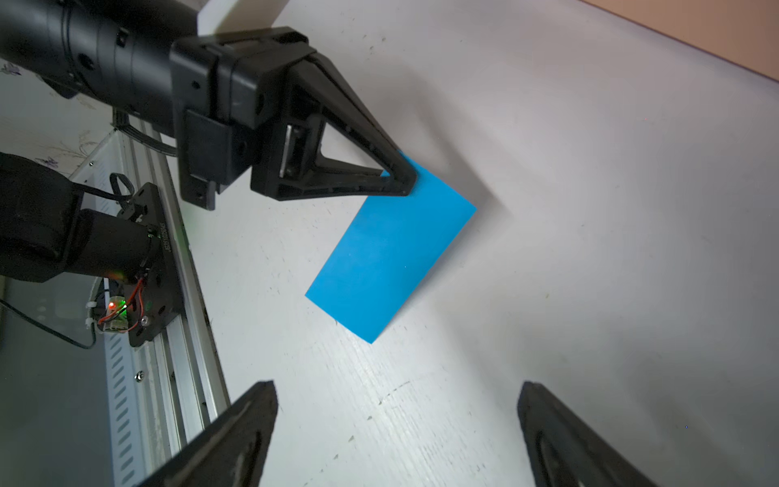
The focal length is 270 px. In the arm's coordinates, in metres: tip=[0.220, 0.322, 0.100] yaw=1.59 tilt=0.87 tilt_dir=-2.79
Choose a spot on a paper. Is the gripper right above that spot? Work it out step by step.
Paper: pixel (388, 256)
Where the gripper would land: (445, 374)
Offset right in the image ≈ -0.028 m
Offset up in the image ≈ 0.069 m
Image right, in the arm's axes = (cos(yaw), sin(yaw)) = (cos(1.59), sin(1.59)) = (-0.019, 1.000)
Image up, in the arm's axes = (-sin(yaw), cos(yaw)) = (-1.000, -0.019)
Move = offset right × image right + offset up × image up = -0.028 × (-0.019, 1.000) + 0.069 × (-1.000, -0.019) = (-0.068, -0.029) m
New position = tip + move = (0.220, 0.322) + (-0.068, -0.029) = (0.152, 0.293) m
Length of the move = √((-0.068)² + (-0.029)²) = 0.074 m
Lined up (within 0.02 m)? 0.074 ≥ 0.02, so no
